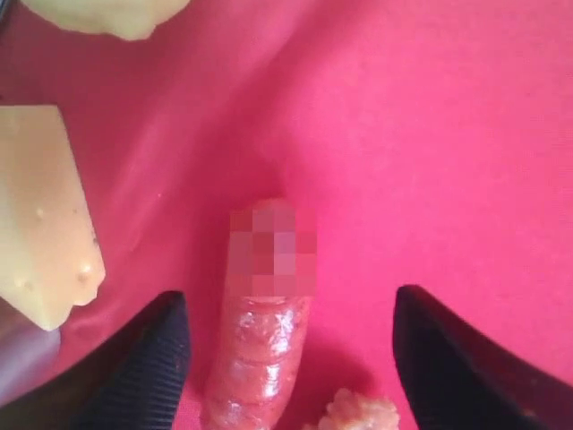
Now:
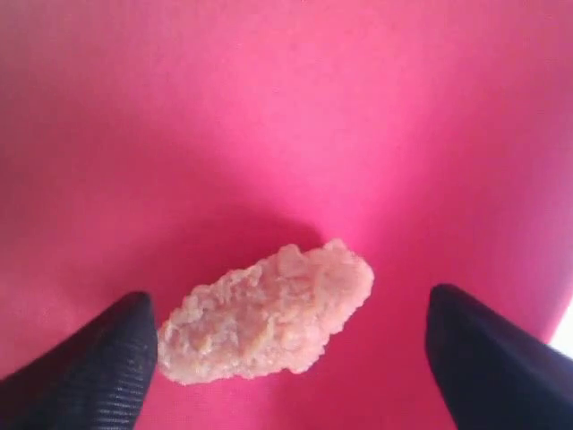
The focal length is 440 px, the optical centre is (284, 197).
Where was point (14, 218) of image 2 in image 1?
[201, 334]
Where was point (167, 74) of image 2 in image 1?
[377, 278]
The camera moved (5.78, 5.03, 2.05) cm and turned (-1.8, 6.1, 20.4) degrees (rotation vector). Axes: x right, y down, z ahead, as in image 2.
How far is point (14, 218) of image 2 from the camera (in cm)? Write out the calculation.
In image 1: (201, 334)
Lens distortion: small
Corrected for the turn = (201, 334) rotated by (1.8, -6.1, -20.4) degrees = (205, 351)
Parallax in x = 205 - 14 = 191 px
Pixels from centre = 205 - 284 = -79 px
Depth = (focal length × move right - pixels from centre × move ahead) / parallax = (440 × 5.78 - (-79) × 2.05) / 191 = (2543.2 - (-161.95)) / 191 = 2705.15 / 191 = 14.2 cm
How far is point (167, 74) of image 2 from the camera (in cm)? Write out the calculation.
In image 1: (377, 278)
Lens distortion: small
Corrected for the turn = (377, 278) rotated by (1.8, -6.1, -20.4) degrees = (349, 234)
Parallax in x = 349 - 167 = 182 px
Pixels from centre = 349 - 284 = 65 px
Depth = (focal length × move right - pixels from centre × move ahead) / parallax = (440 × 5.78 - 65 × 2.05) / 182 = (2543.2 - 133.25) / 182 = 2409.95 / 182 = 13.2 cm
